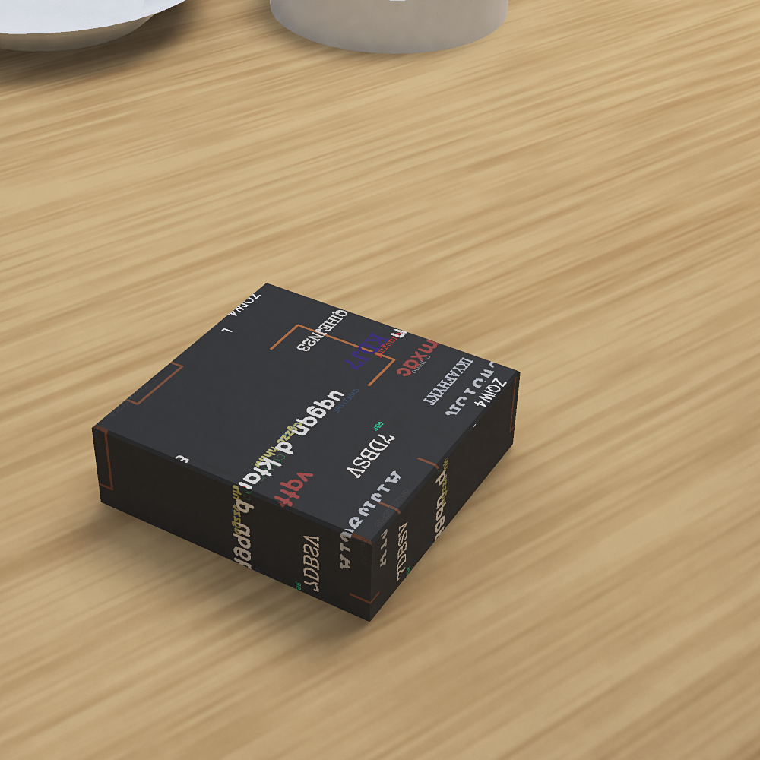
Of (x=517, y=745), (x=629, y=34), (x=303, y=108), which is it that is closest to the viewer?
(x=517, y=745)

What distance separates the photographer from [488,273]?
47.3cm

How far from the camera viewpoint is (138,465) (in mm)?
359

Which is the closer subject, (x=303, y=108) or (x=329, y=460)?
(x=329, y=460)

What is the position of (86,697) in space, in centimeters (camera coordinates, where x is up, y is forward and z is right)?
(-7.3, 32.5, -6.7)

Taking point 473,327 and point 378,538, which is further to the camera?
point 473,327

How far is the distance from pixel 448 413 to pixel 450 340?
0.076 metres

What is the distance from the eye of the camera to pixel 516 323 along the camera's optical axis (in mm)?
450

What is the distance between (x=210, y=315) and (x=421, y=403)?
0.105m

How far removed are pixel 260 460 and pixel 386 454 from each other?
0.031 m

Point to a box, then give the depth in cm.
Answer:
(309, 445), 35.7 cm

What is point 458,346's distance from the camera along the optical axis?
0.439 meters

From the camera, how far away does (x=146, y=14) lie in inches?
23.11

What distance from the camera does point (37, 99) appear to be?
1.864ft

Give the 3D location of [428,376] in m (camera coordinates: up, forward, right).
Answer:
(0.001, 0.381, 0.013)

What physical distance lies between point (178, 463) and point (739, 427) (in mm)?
165

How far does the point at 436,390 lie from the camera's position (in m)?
0.376

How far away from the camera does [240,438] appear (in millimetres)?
358
